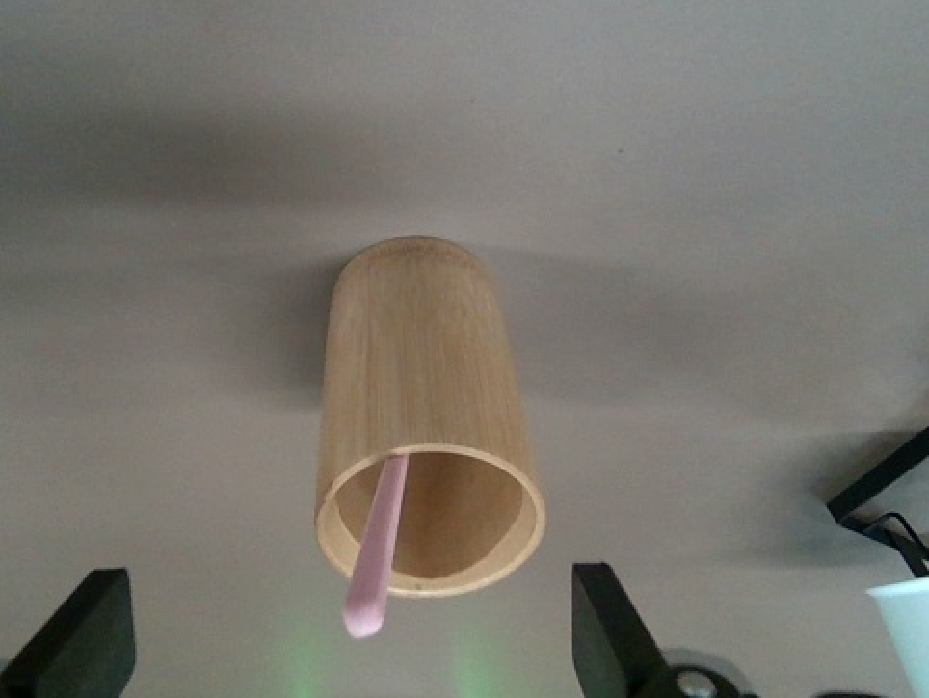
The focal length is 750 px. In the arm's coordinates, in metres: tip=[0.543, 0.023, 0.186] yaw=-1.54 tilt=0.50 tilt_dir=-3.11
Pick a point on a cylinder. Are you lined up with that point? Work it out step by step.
Cylinder: pixel (421, 373)
Spot straight below the gripper: (356, 575)
Error right in the picture ~ 0.018 m
Error up in the picture ~ -0.031 m, after correcting for the viewing angle (in raw pixels, the point is above the landing spot)
Picture right, in the arm's axes = (cos(yaw), sin(yaw)) = (cos(-1.54), sin(-1.54)) = (0.031, -1.000)
Picture up, in the arm's axes = (-sin(yaw), cos(yaw)) = (1.000, 0.031)
Move = error right * picture right + error up * picture up = 0.018 * (0.031, -1.000) + (-0.031) * (1.000, 0.031) = (-0.030, -0.019) m
Goal = tip + move = (0.543, 0.023) + (-0.030, -0.019) = (0.513, 0.004) m
Distance to move = sqrt((-0.030)**2 + (-0.019)**2) = 0.036 m
Lined up (within 0.02 m)? 0.036 >= 0.02, so no
